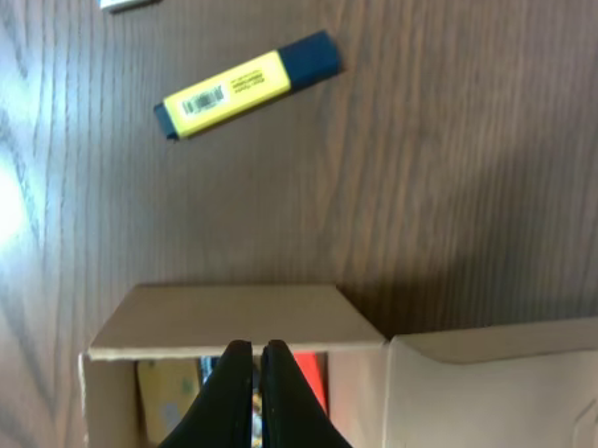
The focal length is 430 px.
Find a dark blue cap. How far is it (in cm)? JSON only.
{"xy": [308, 56], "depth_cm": 25.8}
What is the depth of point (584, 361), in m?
0.224
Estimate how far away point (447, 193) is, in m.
0.292
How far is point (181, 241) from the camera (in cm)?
28.3
